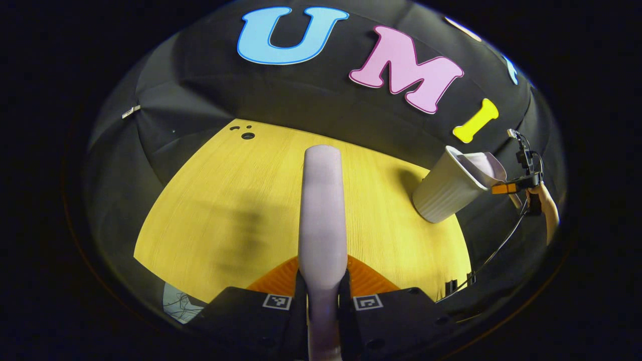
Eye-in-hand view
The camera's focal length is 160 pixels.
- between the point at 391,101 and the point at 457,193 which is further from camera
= point at 391,101
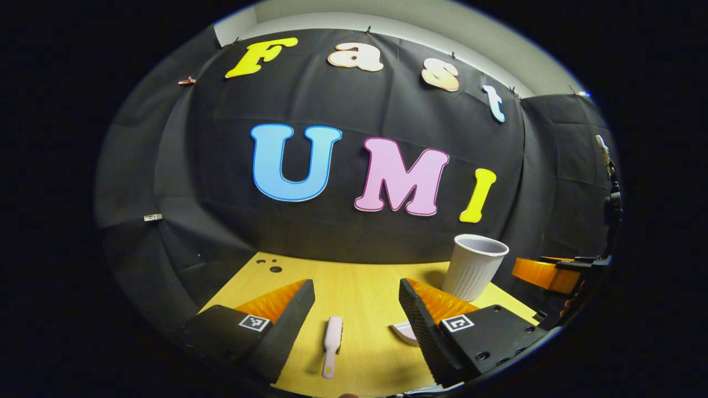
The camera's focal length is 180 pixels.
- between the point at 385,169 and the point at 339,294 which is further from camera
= point at 385,169
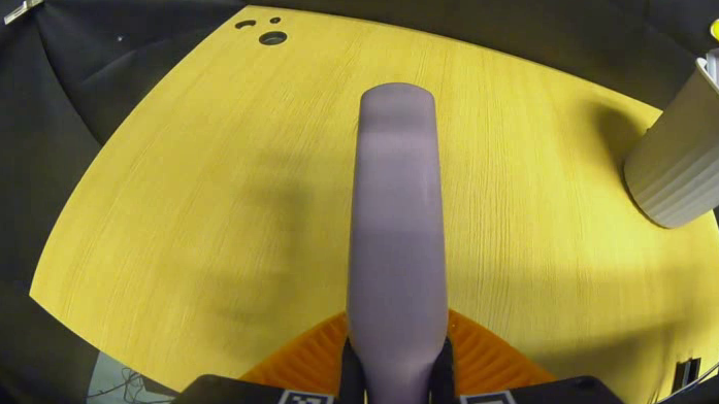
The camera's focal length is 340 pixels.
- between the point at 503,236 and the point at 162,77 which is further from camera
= point at 162,77
